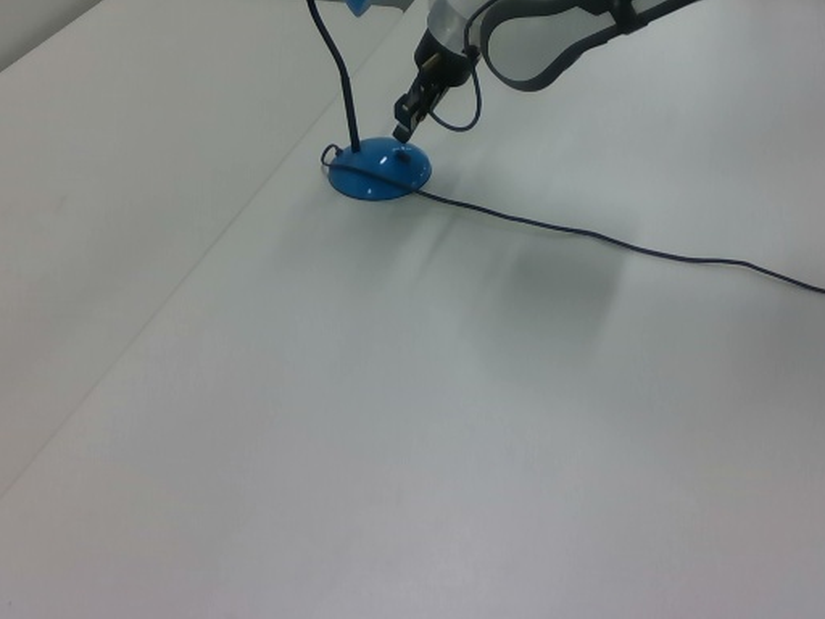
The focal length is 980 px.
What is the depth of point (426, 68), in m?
1.184
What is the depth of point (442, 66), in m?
1.172
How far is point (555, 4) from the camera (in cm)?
97.7
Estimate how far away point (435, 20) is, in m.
1.143
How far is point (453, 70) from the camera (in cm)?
117.3
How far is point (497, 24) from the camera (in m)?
1.009
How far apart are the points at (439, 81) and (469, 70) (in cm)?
3.9
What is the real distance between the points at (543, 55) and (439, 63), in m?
0.201
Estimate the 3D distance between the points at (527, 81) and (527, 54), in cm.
3.4
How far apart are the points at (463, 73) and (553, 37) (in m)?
0.211
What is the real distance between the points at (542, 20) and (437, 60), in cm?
20.9
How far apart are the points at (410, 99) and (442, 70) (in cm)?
5.6
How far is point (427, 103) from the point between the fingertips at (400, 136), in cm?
8.6
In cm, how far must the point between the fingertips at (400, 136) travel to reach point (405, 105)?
10.8
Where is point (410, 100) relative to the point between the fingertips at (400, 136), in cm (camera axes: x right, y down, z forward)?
1.0, -3.3, -10.3
